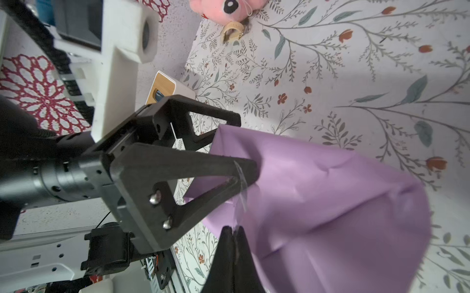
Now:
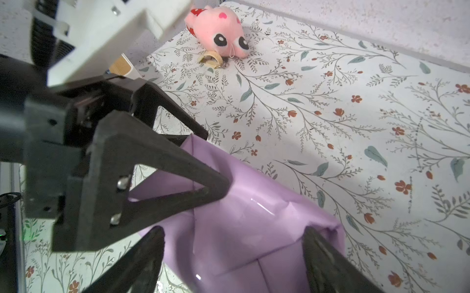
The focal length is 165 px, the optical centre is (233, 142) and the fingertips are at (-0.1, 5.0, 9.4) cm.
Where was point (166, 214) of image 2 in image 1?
[209, 209]
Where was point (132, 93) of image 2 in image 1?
[152, 117]
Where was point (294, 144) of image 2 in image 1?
[359, 75]
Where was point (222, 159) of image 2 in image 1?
[249, 140]
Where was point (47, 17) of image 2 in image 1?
[77, 97]
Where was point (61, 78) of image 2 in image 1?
[99, 135]
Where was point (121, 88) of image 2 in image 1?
[143, 118]
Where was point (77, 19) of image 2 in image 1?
[92, 85]
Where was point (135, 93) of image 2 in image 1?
[157, 115]
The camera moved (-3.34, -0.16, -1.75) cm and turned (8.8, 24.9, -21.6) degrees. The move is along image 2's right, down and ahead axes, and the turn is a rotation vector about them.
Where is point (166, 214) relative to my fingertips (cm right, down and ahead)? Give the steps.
Same point in image 1: (209, 209)
Lens distortion: small
Without the rotation = (209, 209) rotated by (-8.8, -24.9, 21.6) degrees = (81, 226)
Disparity in x = 81 - 166 = -85 px
Pixels from centre = 81 - 233 = -152 px
Depth = (focal length × move right - pixels from centre × move ahead) / disparity = (165 × (-3.34) - (-152) × (-1.75)) / (-85) = (-551.1 - 266) / (-85) = -817.1 / (-85) = 9.6 cm
Right of the camera ≈ -3.9 cm
Down from the camera ≈ 4.0 cm
Offset = (right, down, depth) - fingertips = (-3.9, 4.0, 9.6) - (-0.1, 5.0, 9.4) = (-3.8, -1.0, 0.2) cm
Would closing now pinch that exact spot? maybe
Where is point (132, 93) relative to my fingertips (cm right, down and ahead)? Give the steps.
Same point in image 1: (152, 117)
Lens distortion: small
Without the rotation = (152, 117) rotated by (-8.8, -24.9, 21.6) degrees = (55, 83)
Disparity in x = 55 - 132 = -77 px
Pixels from centre = 55 - 233 = -178 px
Depth = (focal length × move right - pixels from centre × move ahead) / disparity = (165 × (-3.34) - (-178) × (-1.75)) / (-77) = (-551.1 - 311.5) / (-77) = -862.6 / (-77) = 11.2 cm
Right of the camera ≈ -6.9 cm
Down from the camera ≈ -3.1 cm
Offset = (right, down, depth) - fingertips = (-6.9, -3.1, 11.2) - (-0.1, 5.0, 9.4) = (-6.8, -8.1, 1.8) cm
Would closing now pinch that exact spot? no
